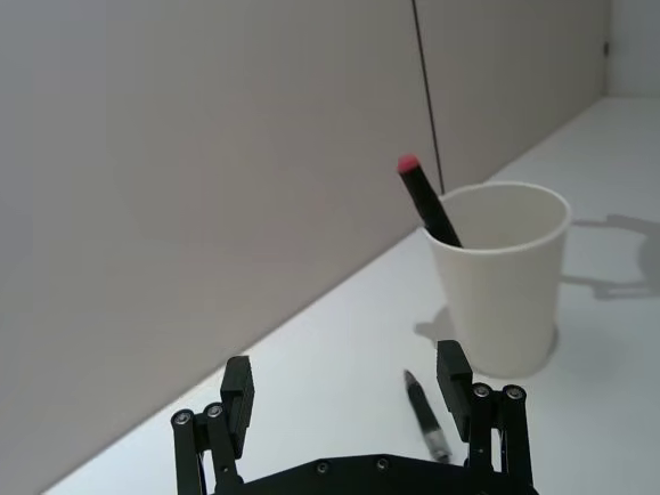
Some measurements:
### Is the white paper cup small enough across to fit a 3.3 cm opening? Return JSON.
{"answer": false}

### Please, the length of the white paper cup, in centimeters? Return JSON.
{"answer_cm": 13}

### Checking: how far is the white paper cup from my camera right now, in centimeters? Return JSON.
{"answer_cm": 26}

